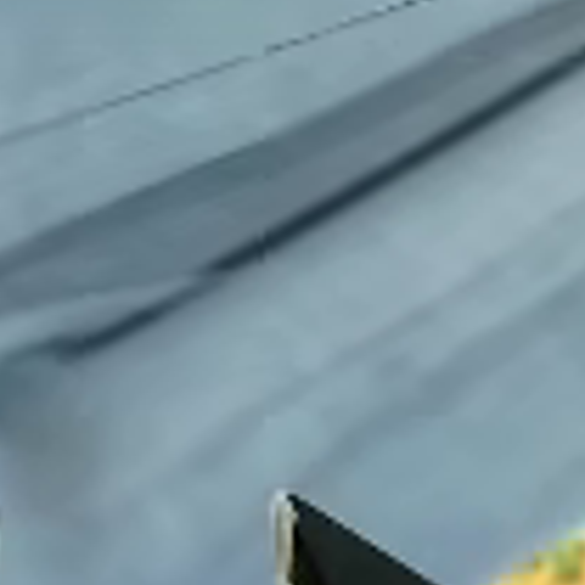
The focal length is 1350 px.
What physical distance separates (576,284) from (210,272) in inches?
4.63

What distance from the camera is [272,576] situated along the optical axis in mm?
309

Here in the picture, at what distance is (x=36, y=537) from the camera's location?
0.880 ft

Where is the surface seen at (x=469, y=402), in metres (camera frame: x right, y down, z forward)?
(0.044, 0.027, 0.343)

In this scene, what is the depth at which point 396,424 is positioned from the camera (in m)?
0.328

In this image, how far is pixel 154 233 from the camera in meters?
0.280

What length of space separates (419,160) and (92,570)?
12.3cm

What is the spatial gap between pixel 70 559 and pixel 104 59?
0.335 feet

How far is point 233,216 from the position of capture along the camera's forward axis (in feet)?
0.958

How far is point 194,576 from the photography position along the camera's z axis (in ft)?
0.963

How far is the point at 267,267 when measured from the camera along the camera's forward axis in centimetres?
29.9

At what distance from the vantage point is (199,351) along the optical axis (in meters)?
0.289

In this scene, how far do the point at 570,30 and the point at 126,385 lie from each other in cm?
15.3

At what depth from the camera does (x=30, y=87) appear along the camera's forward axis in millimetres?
258

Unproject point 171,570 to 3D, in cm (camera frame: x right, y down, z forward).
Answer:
(-2.6, 6.0, 28.9)

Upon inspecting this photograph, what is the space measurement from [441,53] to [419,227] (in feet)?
0.135

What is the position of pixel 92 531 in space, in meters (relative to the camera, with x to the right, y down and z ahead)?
(-0.041, 0.049, 0.275)
